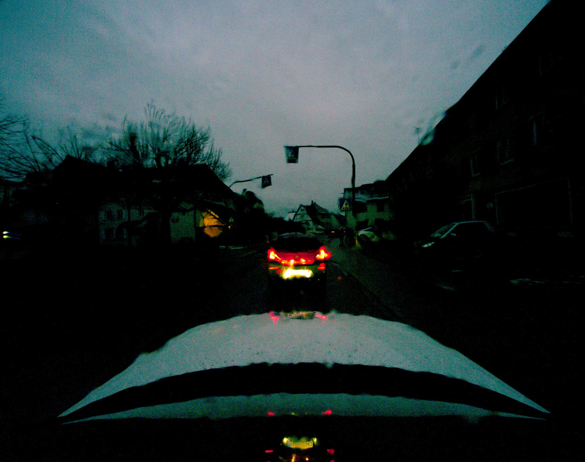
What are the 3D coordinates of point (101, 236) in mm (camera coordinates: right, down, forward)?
(-23267, 829, 26106)

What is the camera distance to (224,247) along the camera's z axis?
68.2 ft

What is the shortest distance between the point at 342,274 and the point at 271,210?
24872mm

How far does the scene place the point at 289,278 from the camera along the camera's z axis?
18.2ft

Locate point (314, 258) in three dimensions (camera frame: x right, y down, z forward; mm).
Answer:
(472, 738, 5672)

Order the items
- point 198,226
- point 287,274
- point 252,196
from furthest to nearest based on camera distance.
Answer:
point 252,196 > point 198,226 > point 287,274

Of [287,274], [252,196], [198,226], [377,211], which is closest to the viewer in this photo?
[287,274]

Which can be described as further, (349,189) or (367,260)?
(349,189)

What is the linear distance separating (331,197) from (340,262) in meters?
4.12

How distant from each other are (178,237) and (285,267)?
74.7 ft

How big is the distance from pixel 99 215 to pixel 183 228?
1116 centimetres

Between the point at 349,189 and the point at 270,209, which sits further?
the point at 349,189

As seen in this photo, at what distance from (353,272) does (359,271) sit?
266 mm

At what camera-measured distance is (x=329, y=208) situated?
12571 millimetres

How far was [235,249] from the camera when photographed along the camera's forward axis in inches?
736

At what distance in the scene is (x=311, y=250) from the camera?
5.68 meters

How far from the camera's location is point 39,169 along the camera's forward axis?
11876 mm

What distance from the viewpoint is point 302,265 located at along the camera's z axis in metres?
5.55

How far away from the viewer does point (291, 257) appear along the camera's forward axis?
5.61m

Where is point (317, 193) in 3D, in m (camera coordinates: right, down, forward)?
(1.19, -1.99, 12.33)

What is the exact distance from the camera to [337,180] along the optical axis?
40.3 ft

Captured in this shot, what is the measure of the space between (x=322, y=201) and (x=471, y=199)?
7530 millimetres
